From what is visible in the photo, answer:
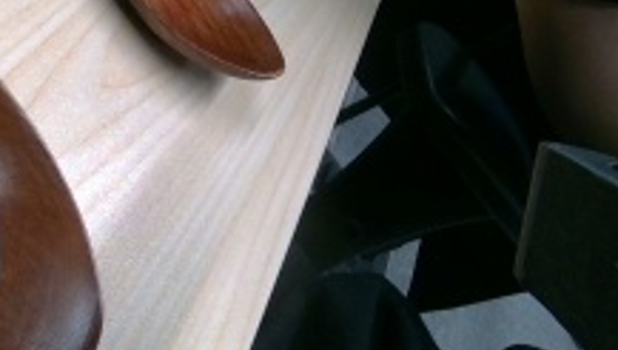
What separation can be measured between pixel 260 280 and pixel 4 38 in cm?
8.5

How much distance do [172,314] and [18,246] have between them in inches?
1.83

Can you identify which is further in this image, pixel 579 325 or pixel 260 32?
pixel 260 32

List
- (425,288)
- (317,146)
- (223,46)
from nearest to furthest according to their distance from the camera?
(223,46) → (317,146) → (425,288)

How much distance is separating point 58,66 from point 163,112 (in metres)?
0.031

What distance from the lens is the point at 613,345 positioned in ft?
0.288

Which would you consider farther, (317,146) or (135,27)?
(317,146)

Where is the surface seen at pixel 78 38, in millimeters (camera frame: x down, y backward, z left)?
(-31, -134, 53)

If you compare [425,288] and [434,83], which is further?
[425,288]

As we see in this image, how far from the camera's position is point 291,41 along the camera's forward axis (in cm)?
22.4

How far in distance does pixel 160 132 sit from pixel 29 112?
3.7 cm

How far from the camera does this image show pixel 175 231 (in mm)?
140

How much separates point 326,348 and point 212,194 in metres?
0.132

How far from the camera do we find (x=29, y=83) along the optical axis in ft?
0.388

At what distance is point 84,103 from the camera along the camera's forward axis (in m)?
0.129

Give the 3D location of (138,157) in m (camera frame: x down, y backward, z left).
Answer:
(-0.004, -0.138, 0.039)

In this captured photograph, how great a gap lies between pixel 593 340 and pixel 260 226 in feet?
0.302

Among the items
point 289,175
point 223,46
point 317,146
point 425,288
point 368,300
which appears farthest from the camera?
point 425,288

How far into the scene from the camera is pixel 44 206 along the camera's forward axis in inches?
3.81

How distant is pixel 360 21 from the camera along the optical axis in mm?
289

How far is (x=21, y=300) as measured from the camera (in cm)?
8.8

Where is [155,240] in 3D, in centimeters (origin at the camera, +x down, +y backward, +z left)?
(1.4, -13.4, 3.4)

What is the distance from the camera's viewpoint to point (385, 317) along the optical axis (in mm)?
319
